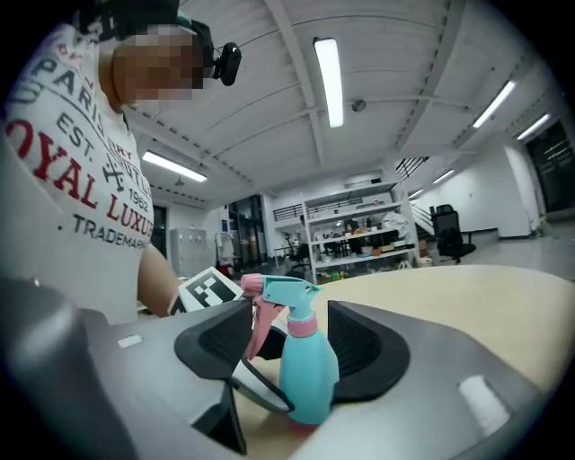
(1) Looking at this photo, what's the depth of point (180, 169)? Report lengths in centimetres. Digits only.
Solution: 174.5
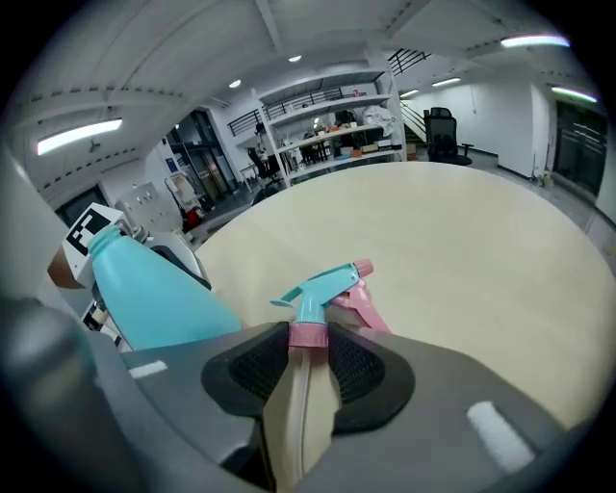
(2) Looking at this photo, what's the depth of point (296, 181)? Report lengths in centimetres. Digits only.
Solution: 248.3
